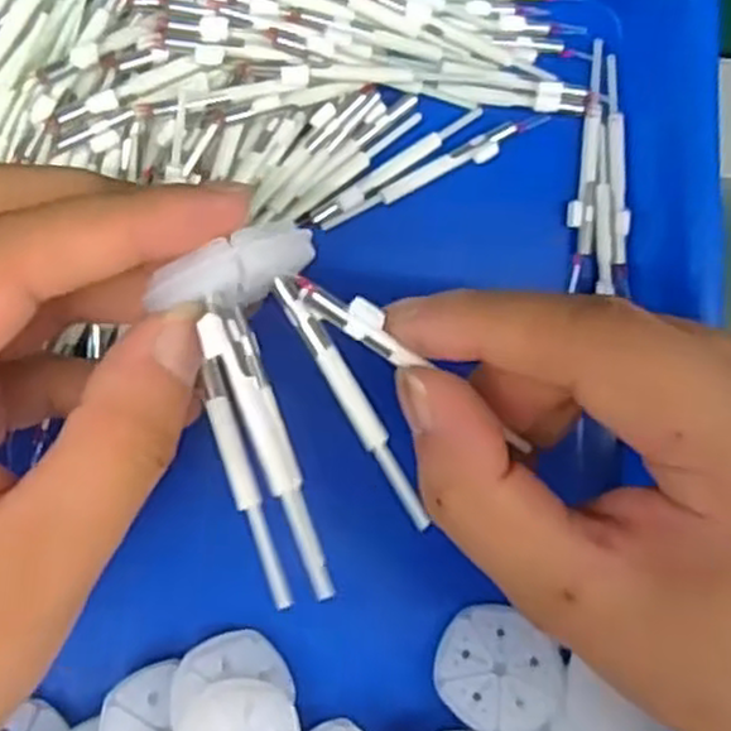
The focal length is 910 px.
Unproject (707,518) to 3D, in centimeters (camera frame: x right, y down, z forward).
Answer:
(6.6, 3.0, 18.5)

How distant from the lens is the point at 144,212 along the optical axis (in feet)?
0.567

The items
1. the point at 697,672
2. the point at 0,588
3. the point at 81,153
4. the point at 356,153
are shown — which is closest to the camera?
the point at 0,588

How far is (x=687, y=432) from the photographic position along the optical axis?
17.9cm

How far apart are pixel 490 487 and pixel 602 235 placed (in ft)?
0.431

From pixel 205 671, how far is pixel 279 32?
0.185 meters

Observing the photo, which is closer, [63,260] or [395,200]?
[63,260]

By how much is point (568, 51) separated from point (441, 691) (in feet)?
0.677

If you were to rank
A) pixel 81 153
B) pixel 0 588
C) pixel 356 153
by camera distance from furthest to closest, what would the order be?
1. pixel 356 153
2. pixel 81 153
3. pixel 0 588

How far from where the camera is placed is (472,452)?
198mm

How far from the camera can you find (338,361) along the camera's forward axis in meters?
0.205

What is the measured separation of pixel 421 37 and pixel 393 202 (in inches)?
1.95

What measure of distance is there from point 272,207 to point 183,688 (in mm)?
143

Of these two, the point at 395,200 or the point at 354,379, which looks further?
the point at 395,200

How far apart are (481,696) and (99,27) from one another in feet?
0.743

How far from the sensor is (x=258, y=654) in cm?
27.2

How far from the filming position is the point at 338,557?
289 mm

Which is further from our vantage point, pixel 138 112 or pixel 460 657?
pixel 460 657

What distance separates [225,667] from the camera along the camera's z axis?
267 mm

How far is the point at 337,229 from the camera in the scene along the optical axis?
0.926 feet

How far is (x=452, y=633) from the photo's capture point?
0.289 metres

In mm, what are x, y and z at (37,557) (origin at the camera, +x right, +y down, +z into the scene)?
(-62, 36, 167)

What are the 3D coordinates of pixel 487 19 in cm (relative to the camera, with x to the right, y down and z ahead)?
(3.7, -10.8, 28.7)
